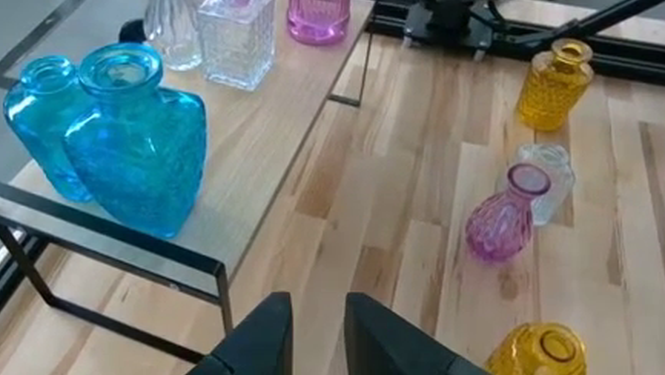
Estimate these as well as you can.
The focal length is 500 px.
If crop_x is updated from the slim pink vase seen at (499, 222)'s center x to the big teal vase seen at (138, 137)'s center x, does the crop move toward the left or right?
left
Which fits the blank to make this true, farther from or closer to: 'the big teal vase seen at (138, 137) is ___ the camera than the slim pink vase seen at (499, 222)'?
closer to
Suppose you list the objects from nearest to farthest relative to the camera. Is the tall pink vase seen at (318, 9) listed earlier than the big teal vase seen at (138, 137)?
no
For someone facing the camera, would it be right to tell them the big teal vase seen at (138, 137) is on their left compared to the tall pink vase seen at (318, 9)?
no
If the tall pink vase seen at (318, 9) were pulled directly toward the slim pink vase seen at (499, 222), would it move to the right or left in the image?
right
